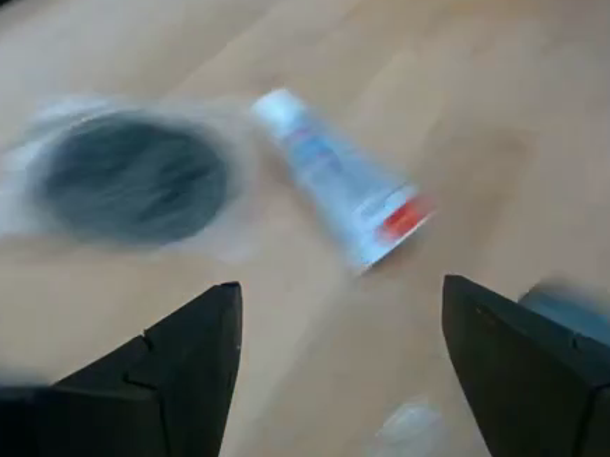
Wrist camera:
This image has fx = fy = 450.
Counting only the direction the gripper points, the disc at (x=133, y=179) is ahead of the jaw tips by 116 millimetres.
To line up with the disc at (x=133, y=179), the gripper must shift left.
